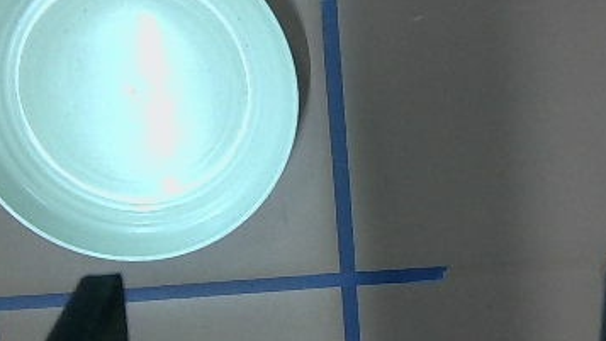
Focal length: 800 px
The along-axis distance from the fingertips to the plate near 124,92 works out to 30.8 centimeters.
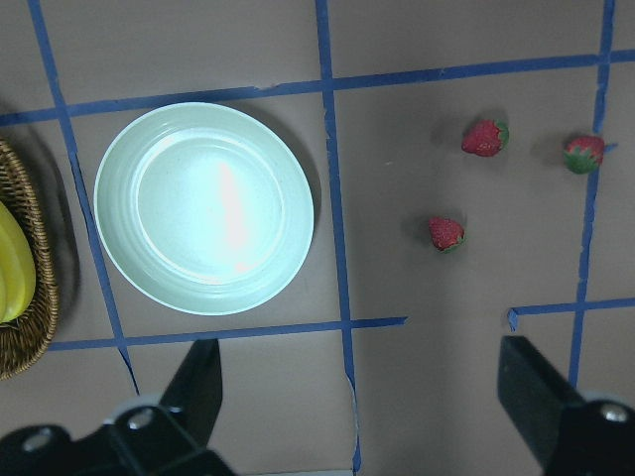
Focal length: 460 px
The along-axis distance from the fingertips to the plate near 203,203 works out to 28.0 centimeters.
